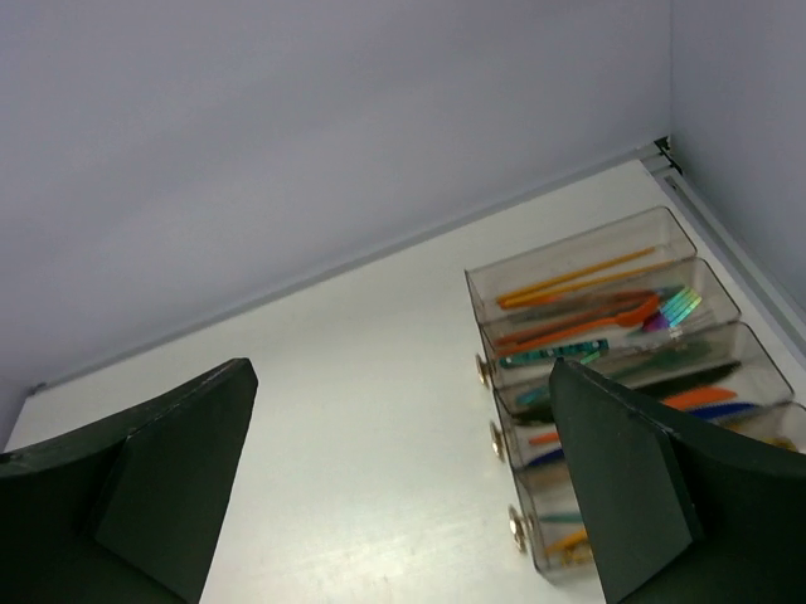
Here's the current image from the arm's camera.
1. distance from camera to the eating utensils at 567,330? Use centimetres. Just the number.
53.8
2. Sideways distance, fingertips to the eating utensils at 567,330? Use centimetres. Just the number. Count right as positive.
+18.1
